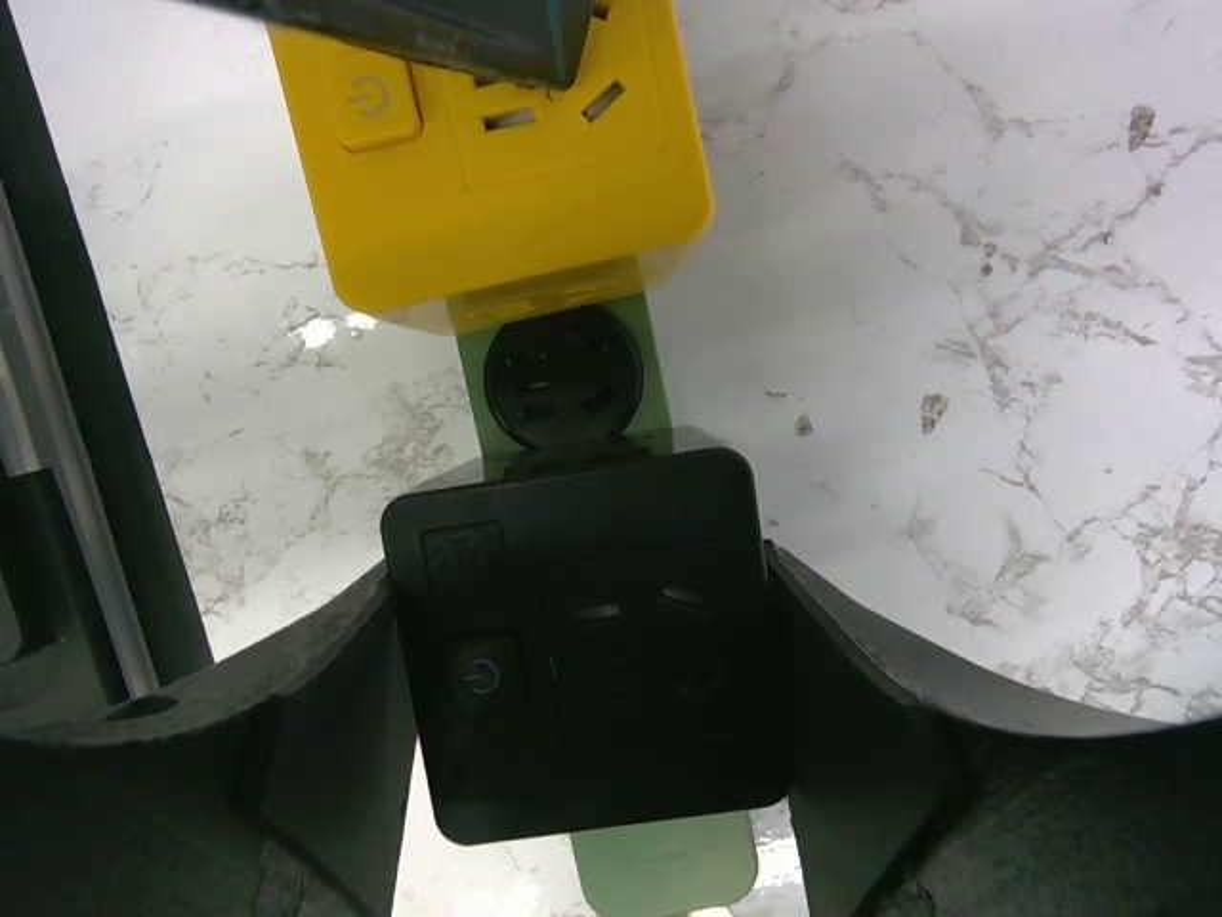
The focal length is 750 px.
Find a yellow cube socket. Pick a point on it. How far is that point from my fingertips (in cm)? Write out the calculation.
Where the fingertips would meet: at (598, 564), depth ≈ 14.9 cm
Yellow cube socket: at (482, 205), depth ≈ 11.0 cm
Forward = object depth - fingertip depth = 11.0 - 14.9 = -3.9 cm
Right of the fingertips ≈ -1.7 cm
Down from the fingertips ≈ -5.8 cm
Total distance = √(forward² + right² + down²) = √((-3.9)² + (-1.7)² + (-5.8)²) = 7.2 cm
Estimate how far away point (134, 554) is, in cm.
22.7
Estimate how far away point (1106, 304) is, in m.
0.190
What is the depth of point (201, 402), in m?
0.213
